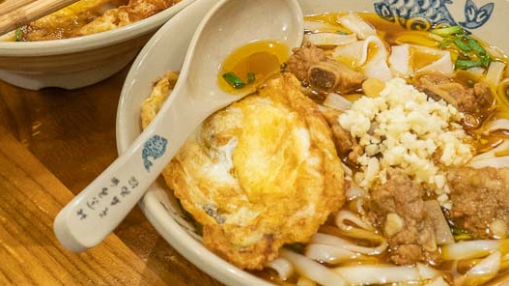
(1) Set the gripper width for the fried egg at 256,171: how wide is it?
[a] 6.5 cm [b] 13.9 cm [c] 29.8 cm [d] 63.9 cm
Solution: [a] 6.5 cm
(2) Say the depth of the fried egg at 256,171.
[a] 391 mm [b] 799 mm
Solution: [a] 391 mm
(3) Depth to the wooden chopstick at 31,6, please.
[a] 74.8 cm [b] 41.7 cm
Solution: [b] 41.7 cm
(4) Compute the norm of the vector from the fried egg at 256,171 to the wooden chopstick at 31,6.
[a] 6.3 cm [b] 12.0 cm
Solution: [b] 12.0 cm
